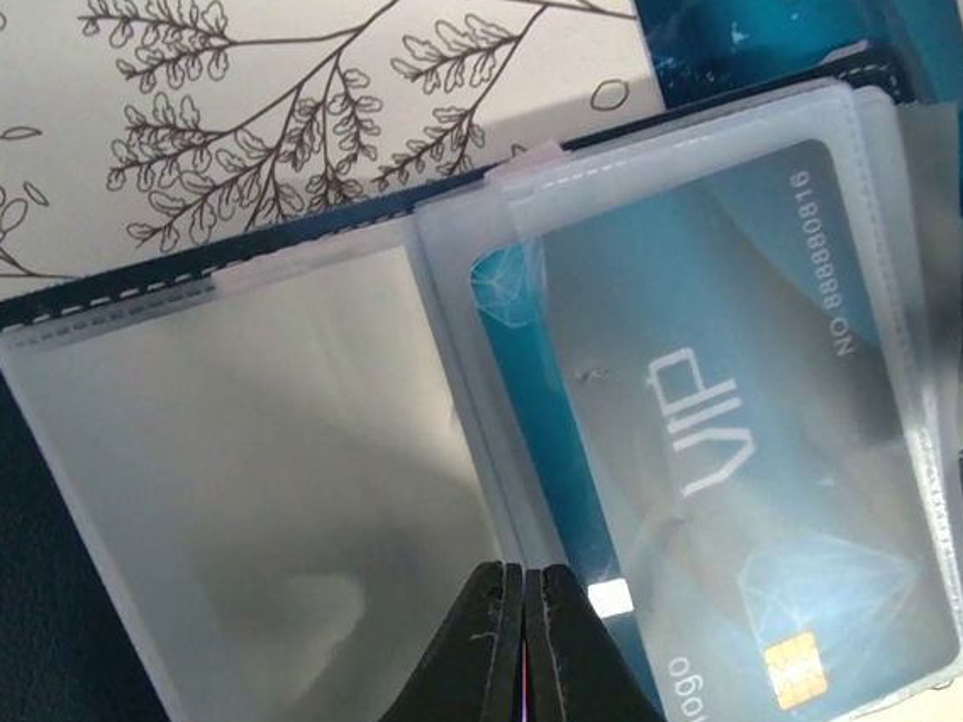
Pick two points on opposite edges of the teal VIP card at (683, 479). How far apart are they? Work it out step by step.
Physical span ≈ 5.4 cm
Edges: (557, 525), (896, 404)
Span in the image = √((896 − 557)² + (525 − 404)²) = 360 px
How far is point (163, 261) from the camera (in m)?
0.084
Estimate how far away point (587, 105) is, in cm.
11.0
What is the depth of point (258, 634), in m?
0.087
